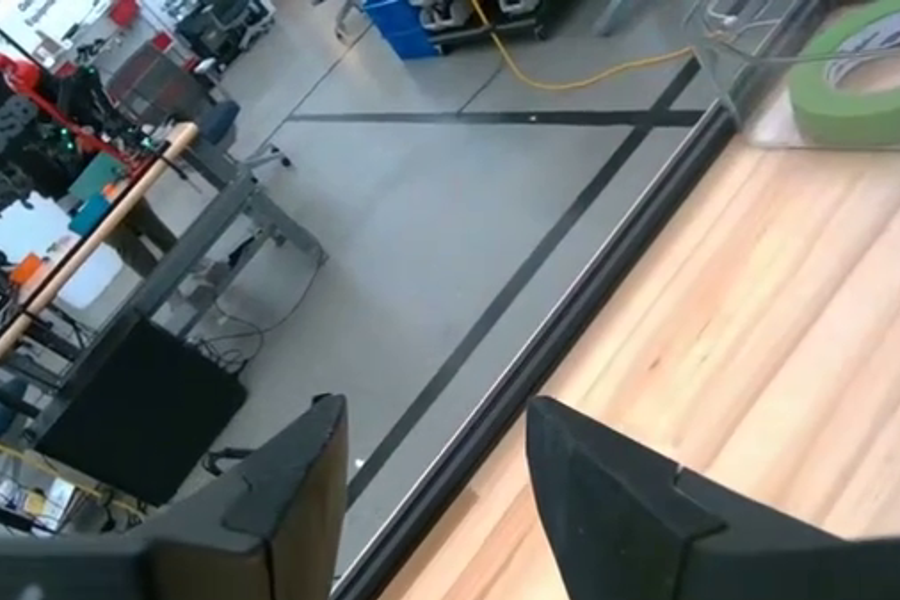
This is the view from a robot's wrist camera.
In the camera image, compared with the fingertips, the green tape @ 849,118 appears higher.
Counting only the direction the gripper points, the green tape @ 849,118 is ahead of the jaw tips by 30 centimeters.
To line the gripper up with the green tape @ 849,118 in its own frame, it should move 29 centimeters to the right and 6 centimeters up.
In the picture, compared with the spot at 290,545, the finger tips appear higher.
